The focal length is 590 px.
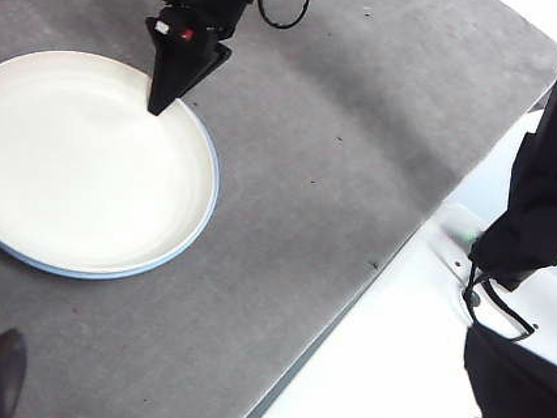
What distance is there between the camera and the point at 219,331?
481 millimetres

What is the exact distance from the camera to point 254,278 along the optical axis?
1.715ft

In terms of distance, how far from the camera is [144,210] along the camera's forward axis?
0.511m

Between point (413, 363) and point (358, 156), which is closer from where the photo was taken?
point (413, 363)

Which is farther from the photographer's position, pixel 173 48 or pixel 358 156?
pixel 358 156

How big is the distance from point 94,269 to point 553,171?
1.289 feet

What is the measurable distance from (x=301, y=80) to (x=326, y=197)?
0.173 metres

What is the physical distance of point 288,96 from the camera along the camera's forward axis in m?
0.679

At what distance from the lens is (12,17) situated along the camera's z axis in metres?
0.600

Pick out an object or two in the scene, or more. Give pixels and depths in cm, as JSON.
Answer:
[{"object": "white plate", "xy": [75, 162], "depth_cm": 51.0}, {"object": "blue plate", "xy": [208, 180], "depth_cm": 54.5}]

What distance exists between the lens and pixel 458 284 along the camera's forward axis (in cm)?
59.5

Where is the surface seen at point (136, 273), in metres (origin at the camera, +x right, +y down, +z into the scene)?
(-0.116, 0.053, 0.483)

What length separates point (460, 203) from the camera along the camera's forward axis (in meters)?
0.676

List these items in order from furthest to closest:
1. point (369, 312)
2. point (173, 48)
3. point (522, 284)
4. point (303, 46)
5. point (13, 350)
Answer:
point (303, 46)
point (522, 284)
point (369, 312)
point (173, 48)
point (13, 350)

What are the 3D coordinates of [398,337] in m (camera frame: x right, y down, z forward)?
(0.106, 0.114, 0.536)

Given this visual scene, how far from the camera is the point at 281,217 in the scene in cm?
57.3

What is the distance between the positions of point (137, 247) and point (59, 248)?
6.2cm

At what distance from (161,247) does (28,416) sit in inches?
6.35
